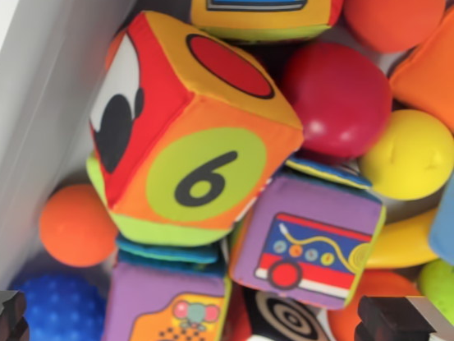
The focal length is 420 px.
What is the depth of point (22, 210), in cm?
27.7
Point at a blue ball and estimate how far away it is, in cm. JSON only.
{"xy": [66, 307], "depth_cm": 29.3}
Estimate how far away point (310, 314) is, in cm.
34.7
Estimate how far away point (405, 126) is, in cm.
27.0
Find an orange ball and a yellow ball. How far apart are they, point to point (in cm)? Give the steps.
Orange ball: at (79, 232), depth ≈ 28.4 cm
Yellow ball: at (409, 163), depth ≈ 26.7 cm
Offset across the image ≈ 21.9 cm
Depth offset = 28.4 - 26.7 = 1.7 cm
Straight-line distance = √(offset across the image² + depth offset²) = √(21.9² + 1.7²) = 22.0 cm
